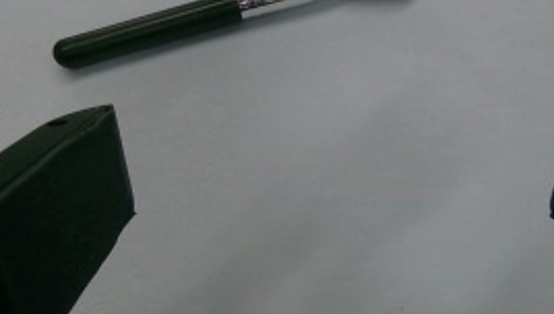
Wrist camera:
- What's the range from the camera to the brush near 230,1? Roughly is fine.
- From the viewpoint of this photo, the brush near 230,1 is 18 cm away.
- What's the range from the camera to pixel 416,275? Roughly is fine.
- From the viewpoint of this photo, pixel 416,275 is 15 cm away.
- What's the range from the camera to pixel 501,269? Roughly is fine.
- From the viewpoint of this photo, pixel 501,269 is 15 cm away.
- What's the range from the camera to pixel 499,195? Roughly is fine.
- From the viewpoint of this photo, pixel 499,195 is 16 cm away.
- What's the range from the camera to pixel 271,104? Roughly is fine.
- From the viewpoint of this photo, pixel 271,104 is 18 cm away.
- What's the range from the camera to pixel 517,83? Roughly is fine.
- From the viewpoint of this photo, pixel 517,83 is 17 cm away.
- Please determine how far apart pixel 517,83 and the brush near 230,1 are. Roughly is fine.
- The vector from pixel 517,83 to the brush near 230,1 has a length of 12 cm.
